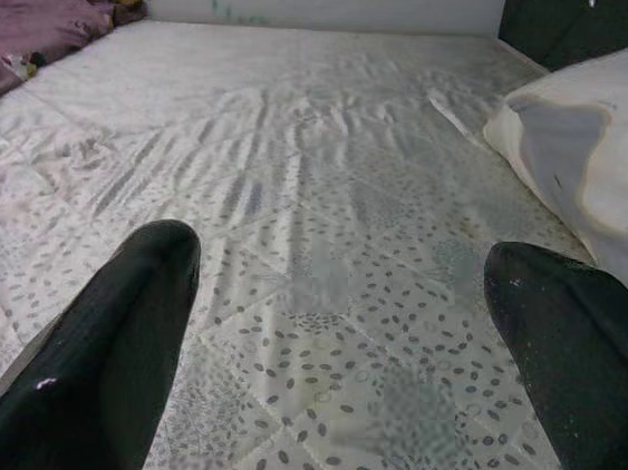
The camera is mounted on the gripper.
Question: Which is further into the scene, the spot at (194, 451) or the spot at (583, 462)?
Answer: The spot at (194, 451).

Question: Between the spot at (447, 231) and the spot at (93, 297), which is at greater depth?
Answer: The spot at (447, 231).

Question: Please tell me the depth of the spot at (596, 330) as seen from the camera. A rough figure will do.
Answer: 7 cm.

